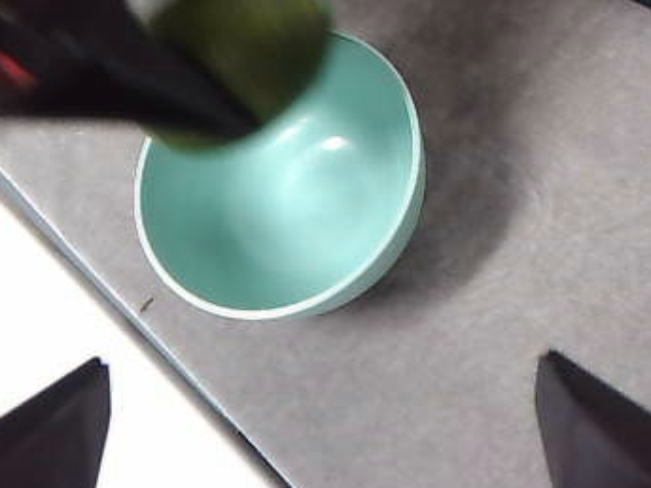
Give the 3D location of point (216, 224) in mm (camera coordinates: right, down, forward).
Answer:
(-46, -9, 364)

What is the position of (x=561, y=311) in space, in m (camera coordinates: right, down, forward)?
(0.088, 0.025, 0.321)

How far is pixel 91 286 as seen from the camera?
0.41m

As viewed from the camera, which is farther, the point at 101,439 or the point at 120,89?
the point at 120,89

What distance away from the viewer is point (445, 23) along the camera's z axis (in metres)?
0.38

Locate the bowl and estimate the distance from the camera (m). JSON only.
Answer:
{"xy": [290, 190], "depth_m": 0.378}

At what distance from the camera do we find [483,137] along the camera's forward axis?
1.158 feet

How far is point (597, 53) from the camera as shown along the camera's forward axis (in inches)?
13.54

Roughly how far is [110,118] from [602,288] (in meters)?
0.19

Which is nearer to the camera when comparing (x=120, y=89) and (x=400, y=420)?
(x=120, y=89)

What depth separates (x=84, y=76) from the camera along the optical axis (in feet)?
0.76

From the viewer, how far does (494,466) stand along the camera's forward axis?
0.32 m

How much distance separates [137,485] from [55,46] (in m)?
0.21

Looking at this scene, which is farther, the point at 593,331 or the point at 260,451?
the point at 260,451

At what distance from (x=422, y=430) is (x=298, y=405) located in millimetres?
53

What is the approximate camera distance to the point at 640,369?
0.30m

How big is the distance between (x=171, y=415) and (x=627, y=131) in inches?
8.69

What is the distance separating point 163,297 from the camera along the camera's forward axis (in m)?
0.39
